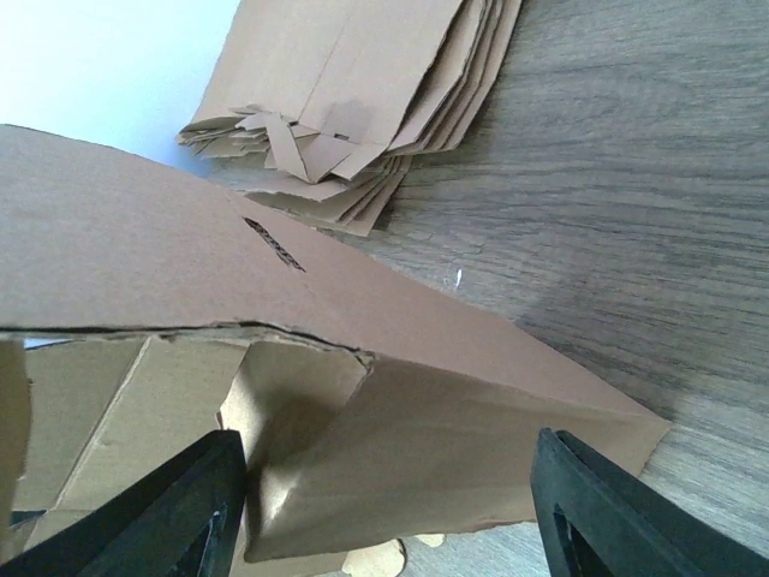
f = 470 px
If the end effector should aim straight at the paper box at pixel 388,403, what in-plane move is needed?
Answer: Left: 0.000 m and up: 0.018 m
